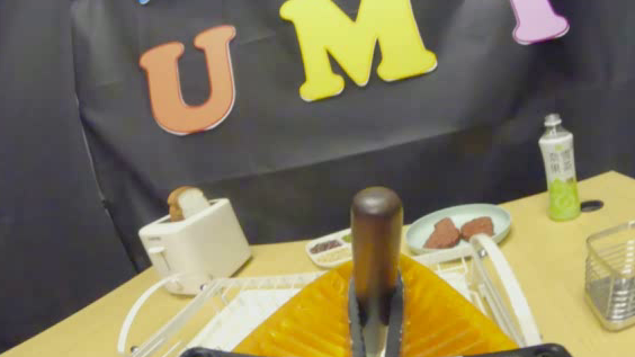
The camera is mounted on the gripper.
Q1. Given 9 centimeters, is the point at [355, 293] nearer the camera than that? Format: JSON
A1. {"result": false}

Q2. Taking 30 centimeters as the threshold, is the point at [240, 305] beyond it from the camera? Format: JSON
A2. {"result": true}

Q3. Which is further off, the point at [80, 82] or the point at [360, 10]? Format: JSON
A3. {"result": "point at [80, 82]"}

Q4. depth of the point at [94, 86]
In cm, please. Format: JSON
A4. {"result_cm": 98.9}

